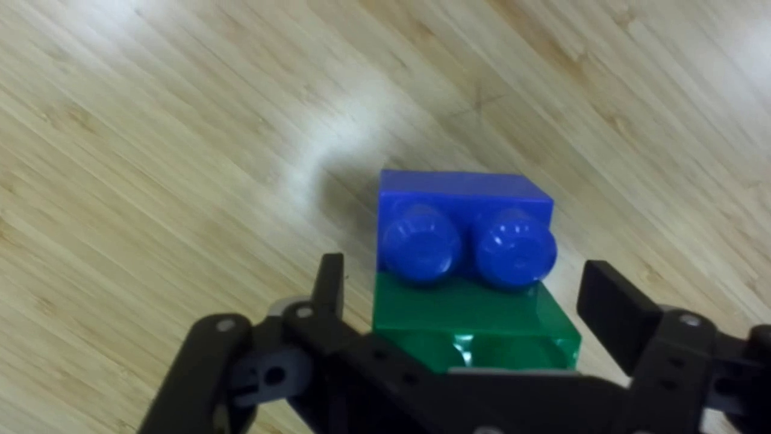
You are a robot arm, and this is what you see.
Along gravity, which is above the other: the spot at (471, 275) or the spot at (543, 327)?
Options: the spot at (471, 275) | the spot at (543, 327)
the spot at (543, 327)
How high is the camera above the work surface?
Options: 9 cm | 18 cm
18 cm
